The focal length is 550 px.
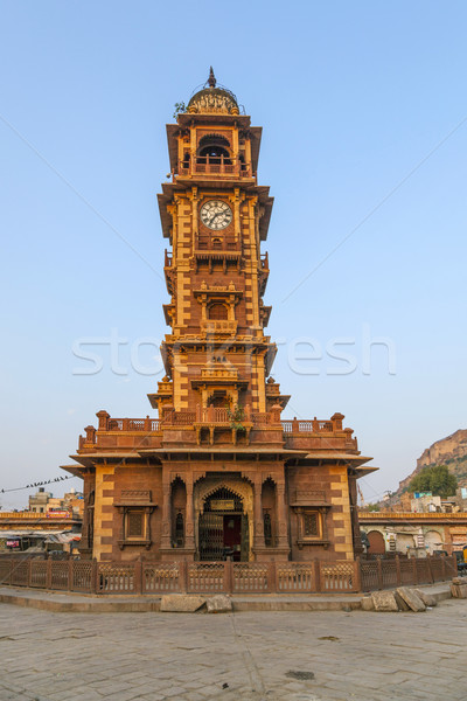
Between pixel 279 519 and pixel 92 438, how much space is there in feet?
32.2

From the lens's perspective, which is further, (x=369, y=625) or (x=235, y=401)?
(x=235, y=401)

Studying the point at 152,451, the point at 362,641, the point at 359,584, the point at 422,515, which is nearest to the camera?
the point at 362,641

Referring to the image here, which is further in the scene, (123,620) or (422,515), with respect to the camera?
(422,515)

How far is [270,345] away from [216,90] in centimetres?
1723

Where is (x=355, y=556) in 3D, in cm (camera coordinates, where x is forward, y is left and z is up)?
(2389, -533, -901)

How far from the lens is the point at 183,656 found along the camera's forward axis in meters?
8.62

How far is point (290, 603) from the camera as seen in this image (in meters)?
14.7

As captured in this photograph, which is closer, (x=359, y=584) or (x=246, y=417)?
(x=359, y=584)

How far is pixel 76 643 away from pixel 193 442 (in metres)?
12.5

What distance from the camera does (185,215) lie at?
95.6 feet

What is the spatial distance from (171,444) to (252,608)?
8.83 m

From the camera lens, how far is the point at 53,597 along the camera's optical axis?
15.7m

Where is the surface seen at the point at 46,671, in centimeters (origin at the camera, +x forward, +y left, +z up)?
(778, 267, -456)

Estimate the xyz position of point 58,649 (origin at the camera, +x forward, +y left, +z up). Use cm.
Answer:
(938, 299, -512)

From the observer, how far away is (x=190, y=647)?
30.4ft

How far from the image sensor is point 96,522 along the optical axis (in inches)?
871

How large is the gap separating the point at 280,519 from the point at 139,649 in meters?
13.0

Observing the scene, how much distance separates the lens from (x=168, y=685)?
6941 mm

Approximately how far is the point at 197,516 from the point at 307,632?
1167 cm

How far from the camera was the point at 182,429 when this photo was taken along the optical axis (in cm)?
2241

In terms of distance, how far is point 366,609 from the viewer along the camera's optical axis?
14172 millimetres

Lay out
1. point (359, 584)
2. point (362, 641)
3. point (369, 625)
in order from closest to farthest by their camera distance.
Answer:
point (362, 641), point (369, 625), point (359, 584)
